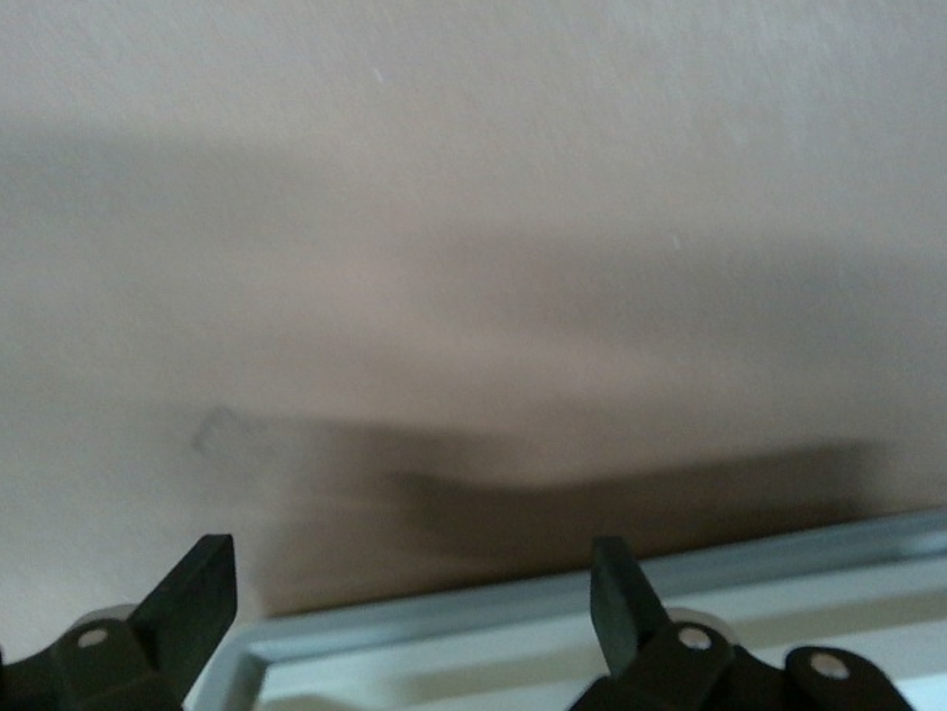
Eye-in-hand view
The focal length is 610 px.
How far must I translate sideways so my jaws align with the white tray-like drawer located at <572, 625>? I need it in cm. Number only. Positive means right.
+5.1

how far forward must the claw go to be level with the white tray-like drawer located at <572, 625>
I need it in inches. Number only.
1.4

